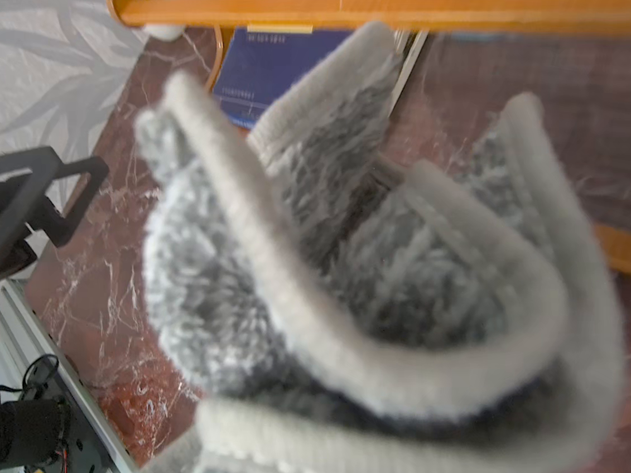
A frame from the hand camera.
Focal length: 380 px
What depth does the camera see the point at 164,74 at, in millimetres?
546 mm
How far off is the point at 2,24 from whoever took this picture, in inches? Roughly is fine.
20 in
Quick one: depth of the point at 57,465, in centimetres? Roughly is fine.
41 cm
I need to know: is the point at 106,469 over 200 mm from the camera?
yes
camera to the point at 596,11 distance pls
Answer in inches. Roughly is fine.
5 in
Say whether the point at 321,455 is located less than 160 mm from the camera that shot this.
yes
